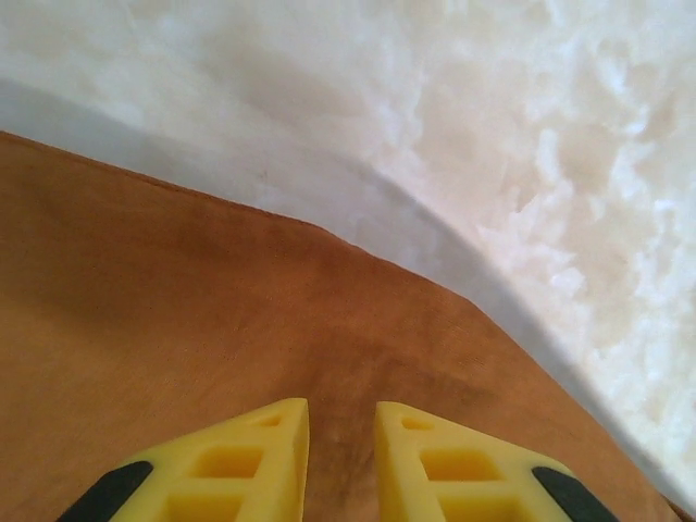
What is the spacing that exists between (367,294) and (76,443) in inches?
3.93

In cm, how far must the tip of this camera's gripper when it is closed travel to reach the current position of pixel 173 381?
6.4

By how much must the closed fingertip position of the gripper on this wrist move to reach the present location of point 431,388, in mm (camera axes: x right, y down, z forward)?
(34, 13, 70)

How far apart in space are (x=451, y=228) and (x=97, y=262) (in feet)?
0.430

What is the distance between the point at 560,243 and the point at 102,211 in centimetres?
19.1

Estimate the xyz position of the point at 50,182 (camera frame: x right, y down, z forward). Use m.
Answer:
(-0.083, -0.023, 0.120)

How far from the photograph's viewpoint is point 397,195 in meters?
0.169

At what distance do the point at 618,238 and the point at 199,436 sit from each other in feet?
0.735

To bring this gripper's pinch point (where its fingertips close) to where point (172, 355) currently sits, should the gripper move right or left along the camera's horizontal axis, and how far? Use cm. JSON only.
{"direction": "left", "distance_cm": 5.3}

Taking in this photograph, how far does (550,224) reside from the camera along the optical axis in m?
0.199

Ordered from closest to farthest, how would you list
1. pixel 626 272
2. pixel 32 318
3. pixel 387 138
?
pixel 32 318 < pixel 387 138 < pixel 626 272

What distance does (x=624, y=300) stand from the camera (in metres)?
0.223

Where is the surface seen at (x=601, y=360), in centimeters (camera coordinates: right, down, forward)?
(13.6, 5.0, 22.1)

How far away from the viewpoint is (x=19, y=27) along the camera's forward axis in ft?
0.396

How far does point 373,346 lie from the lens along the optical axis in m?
0.156

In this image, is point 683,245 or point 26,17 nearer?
point 26,17

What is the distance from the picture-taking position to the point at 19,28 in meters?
0.121

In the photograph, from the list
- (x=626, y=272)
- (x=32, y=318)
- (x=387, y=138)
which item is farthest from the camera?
(x=626, y=272)

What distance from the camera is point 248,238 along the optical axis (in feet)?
0.458

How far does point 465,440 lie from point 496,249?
13.2 cm

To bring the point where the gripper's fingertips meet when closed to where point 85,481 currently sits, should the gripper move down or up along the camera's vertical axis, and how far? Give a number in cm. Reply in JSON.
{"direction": "down", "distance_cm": 2.7}

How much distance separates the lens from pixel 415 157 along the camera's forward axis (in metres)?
0.170

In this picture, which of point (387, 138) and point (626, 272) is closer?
point (387, 138)

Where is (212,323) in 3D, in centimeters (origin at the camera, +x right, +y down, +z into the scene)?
(-4.1, 1.9, 13.7)

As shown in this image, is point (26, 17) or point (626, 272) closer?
point (26, 17)

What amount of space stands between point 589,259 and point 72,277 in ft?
0.722

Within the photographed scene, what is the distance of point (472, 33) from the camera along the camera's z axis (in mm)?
174
